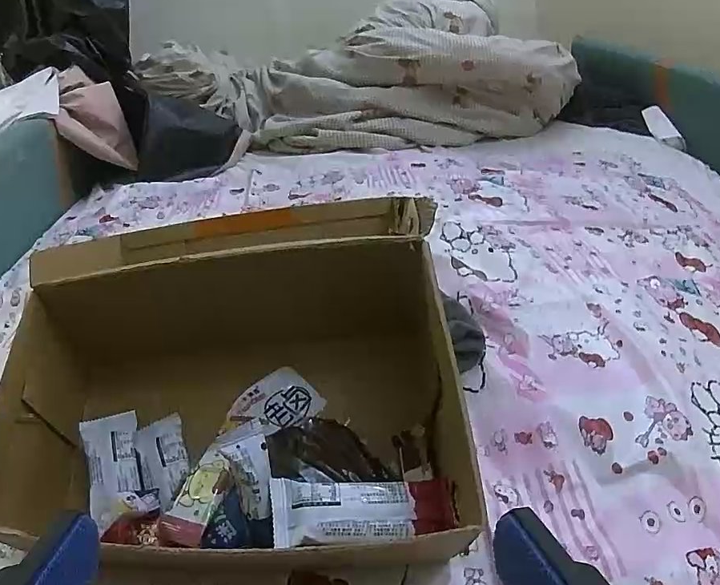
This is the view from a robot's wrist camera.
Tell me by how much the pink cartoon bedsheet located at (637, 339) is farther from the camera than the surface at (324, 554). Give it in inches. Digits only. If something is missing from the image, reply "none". 8.1
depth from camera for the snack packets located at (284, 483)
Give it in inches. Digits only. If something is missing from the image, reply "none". 10.2
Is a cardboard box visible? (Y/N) Y
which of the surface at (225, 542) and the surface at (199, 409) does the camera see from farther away surface at (199, 409)
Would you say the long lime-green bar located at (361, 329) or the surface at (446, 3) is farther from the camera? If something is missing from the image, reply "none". none
